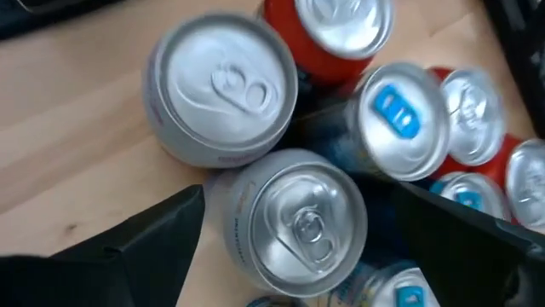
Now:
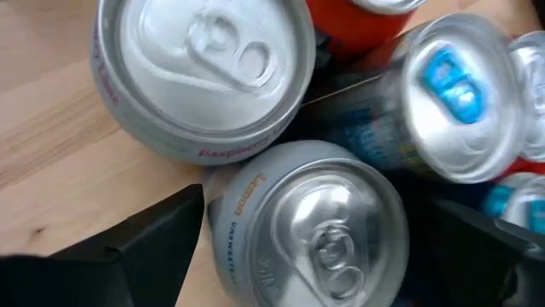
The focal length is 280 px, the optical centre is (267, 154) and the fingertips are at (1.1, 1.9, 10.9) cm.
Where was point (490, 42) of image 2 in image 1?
[422, 80]
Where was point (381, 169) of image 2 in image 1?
[346, 169]
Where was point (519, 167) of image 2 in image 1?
[454, 169]
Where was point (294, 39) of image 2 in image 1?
[283, 79]
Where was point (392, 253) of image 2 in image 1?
[356, 229]
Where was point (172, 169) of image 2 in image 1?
[182, 173]
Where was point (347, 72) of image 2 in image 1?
[325, 97]
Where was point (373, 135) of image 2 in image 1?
[341, 146]
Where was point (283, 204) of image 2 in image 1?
[272, 196]
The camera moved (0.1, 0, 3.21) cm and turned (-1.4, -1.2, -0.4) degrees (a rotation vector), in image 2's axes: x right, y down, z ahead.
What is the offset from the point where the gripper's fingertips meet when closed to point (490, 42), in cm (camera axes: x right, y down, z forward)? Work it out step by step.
Same point in image 1: (422, 80)
Lens distortion: small
With the camera's turn undone = (422, 80) rotated by (1.4, 1.2, 0.4) degrees = (431, 73)
Shift in x = 431 - 490 = -59 px
Pixels from centre = 431 - 267 = 164 px
Depth = (focal length * move right - pixels from centre * move ahead) / shift = (280 * 0.1 - 164 * 3.21) / (-59) = (28 - 526.44) / (-59) = -498.44 / (-59) = 8.4 cm
Right of the camera = (x - centre x) * depth / focal length = (490 - 267) * 8.4 / 280 = 6.7 cm
Down from the camera = (y - centre y) * depth / focal length = (42 - 154) * 8.4 / 280 = -3.4 cm
Offset = (right, down, depth) - fingertips = (6.7, -3.4, 8.4) - (1.1, 1.9, 10.9) = (5.6, -5.3, -2.5) cm
Would closing now pinch that exact spot? no
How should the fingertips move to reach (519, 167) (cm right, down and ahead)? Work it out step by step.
Same point in image 1: (454, 169)
Lens distortion: small
With the camera's turn undone = (454, 169) rotated by (1.4, 1.2, 0.4) degrees = (462, 164)
Shift in x = 462 - 519 = -57 px
Pixels from centre = 462 - 267 = 195 px
Depth = (focal length * move right - pixels from centre * move ahead) / shift = (280 * 0.1 - 195 * 3.21) / (-57) = (28 - 625.95) / (-57) = -597.95 / (-57) = 10.5 cm
Right of the camera ~ 9.6 cm
Down from the camera ~ 0.5 cm
Offset = (right, down, depth) - fingertips = (9.6, 0.5, 10.5) - (1.1, 1.9, 10.9) = (8.5, -1.4, -0.4) cm
Would closing now pinch that exact spot? no
